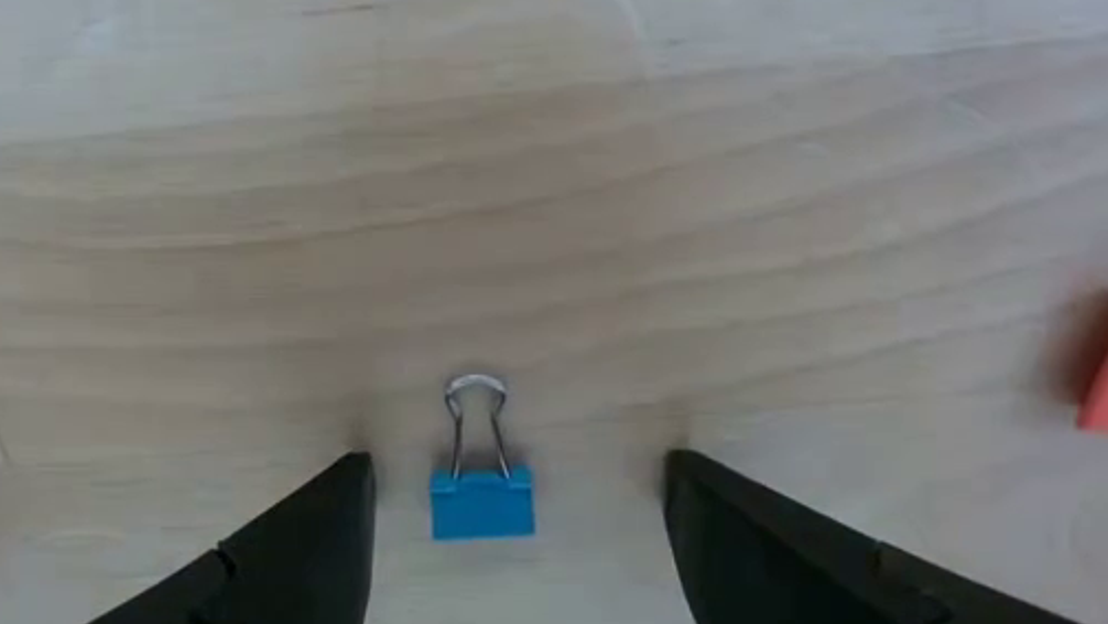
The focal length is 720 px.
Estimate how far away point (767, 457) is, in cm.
10.0
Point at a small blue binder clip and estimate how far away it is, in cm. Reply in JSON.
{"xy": [483, 510], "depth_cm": 9.9}
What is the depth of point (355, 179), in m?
0.085
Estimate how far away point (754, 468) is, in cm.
10.1
